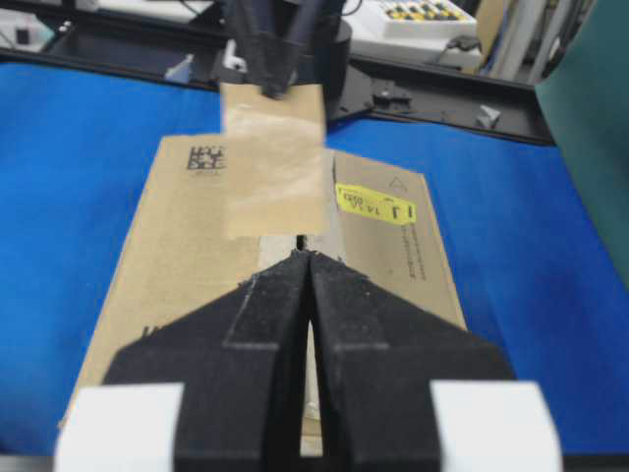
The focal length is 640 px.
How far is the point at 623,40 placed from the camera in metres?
0.734

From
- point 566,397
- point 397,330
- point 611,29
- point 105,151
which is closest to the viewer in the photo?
point 397,330

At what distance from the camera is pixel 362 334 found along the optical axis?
0.324 feet

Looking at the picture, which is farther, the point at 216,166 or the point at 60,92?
the point at 60,92

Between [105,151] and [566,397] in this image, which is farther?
[105,151]

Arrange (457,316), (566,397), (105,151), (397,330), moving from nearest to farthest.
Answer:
(397,330) < (457,316) < (566,397) < (105,151)

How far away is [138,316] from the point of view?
342 millimetres

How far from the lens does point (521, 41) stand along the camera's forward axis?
2.723m

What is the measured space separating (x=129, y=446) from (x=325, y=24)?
71.1cm

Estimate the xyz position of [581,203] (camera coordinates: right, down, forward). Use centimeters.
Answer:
(32.5, -5.0, 76.2)

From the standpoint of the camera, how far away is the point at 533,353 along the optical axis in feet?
1.775

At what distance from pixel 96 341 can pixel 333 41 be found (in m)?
0.531

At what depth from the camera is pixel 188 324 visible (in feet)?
0.359

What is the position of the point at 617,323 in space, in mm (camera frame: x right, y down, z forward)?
(288, 73, 596)

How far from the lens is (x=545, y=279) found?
62.5 cm

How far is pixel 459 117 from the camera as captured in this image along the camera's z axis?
2.970ft

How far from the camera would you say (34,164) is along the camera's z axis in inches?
23.80

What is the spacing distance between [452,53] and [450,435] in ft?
3.928

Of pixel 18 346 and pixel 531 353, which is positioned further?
pixel 531 353

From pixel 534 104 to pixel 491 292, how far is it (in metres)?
0.501

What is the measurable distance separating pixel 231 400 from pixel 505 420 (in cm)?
3.5

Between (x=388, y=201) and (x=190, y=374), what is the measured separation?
40.2cm

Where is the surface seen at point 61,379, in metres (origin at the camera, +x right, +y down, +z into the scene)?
(-0.168, 0.091, 0.431)
